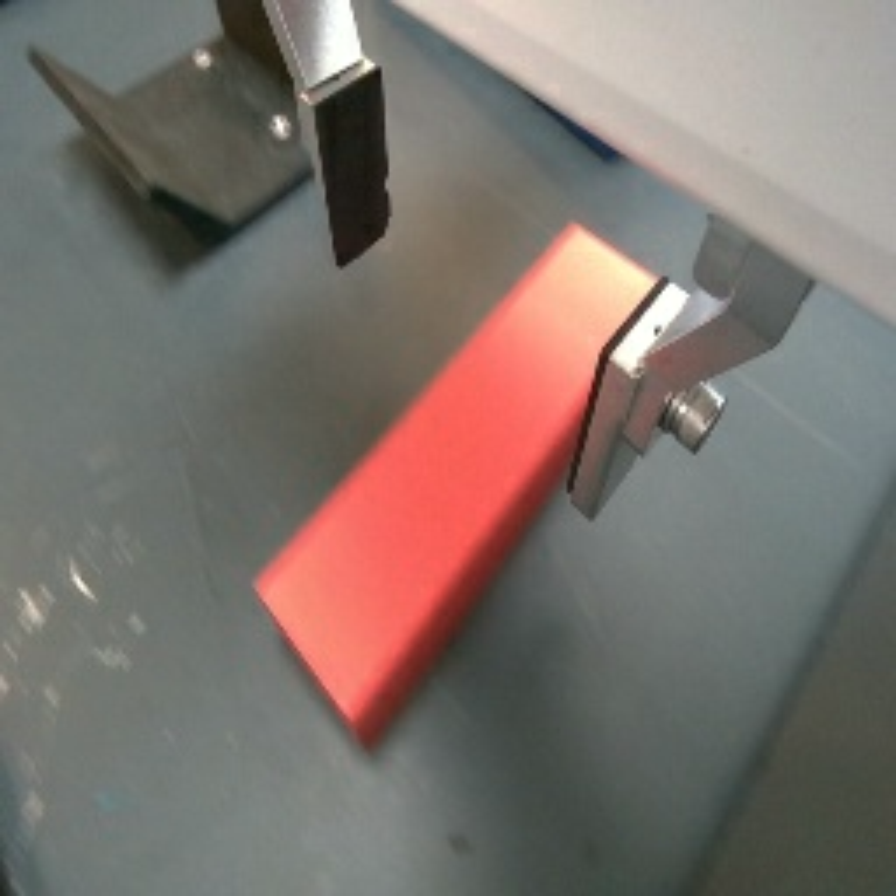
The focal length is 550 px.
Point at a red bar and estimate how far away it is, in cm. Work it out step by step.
Location: (383, 575)
Opposite edges: (310, 668), (615, 254)
Span in the image = √((615 − 310)² + (668 − 254)²) = 514 px
Actual span ≈ 14.9 cm
Distance from the camera = focal length × actual span ÷ span in the image = 550 × 14.9 ÷ 514 = 15.9 cm
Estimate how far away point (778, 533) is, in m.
0.18
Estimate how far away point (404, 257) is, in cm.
24.1
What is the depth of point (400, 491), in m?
0.16
